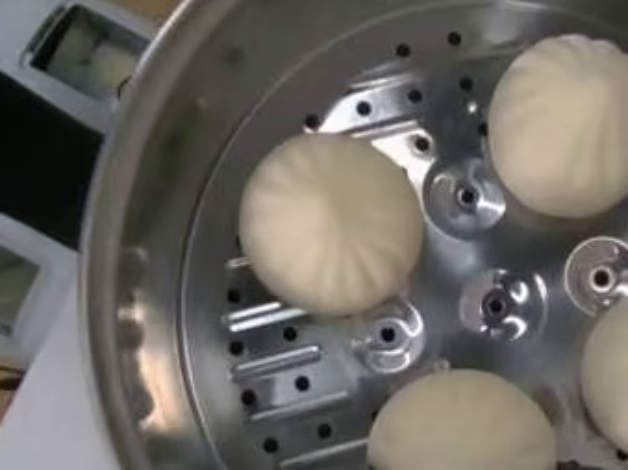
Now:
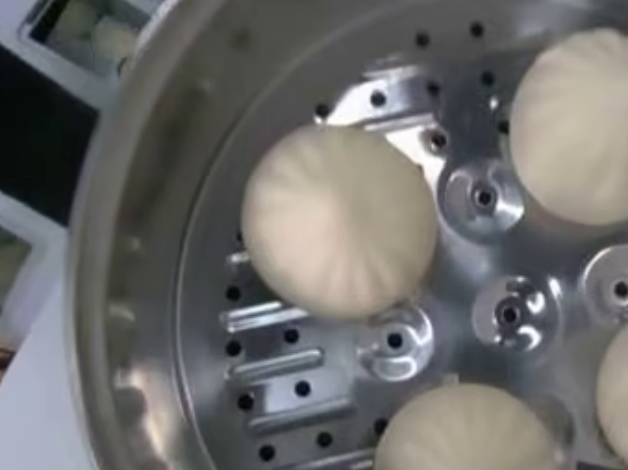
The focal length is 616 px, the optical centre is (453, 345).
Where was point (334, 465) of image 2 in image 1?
[333, 455]
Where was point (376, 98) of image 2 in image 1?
[362, 108]
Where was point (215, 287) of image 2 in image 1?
[217, 291]
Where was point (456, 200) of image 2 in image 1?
[441, 200]
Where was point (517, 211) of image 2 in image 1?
[499, 208]
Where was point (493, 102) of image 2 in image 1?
[472, 106]
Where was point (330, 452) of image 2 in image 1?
[330, 442]
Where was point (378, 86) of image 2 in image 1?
[363, 96]
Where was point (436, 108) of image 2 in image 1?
[418, 114]
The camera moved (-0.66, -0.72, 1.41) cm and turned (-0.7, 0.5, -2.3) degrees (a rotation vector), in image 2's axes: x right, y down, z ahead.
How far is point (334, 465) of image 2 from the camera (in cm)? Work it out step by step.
Same point in image 1: (333, 455)
Lens distortion: small
With the camera's turn undone = (333, 455) rotated by (0.7, -0.5, 2.3) degrees = (323, 442)
Disparity in y = 442 - 465 = -23 px
Pixels from centre = 442 - 345 = 97 px
Depth = (focal length * move down - pixels from centre * move ahead) / disparity = (616 * (-0.72) - 97 * 1.41) / (-23) = (-443.52 - 136.77) / (-23) = -580.29 / (-23) = 25.2 cm
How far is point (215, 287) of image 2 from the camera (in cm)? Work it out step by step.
Same point in image 1: (217, 291)
Lens distortion: small
With the camera's turn undone = (217, 291) rotated by (0.7, -0.5, 2.3) degrees = (213, 274)
Disparity in y = 274 - 287 = -13 px
Pixels from centre = 274 - 345 = -71 px
Depth = (focal length * move down - pixels from centre * move ahead) / disparity = (616 * (-0.72) - (-71) * 1.41) / (-13) = (-443.52 - (-100.11)) / (-13) = -343.41 / (-13) = 26.4 cm
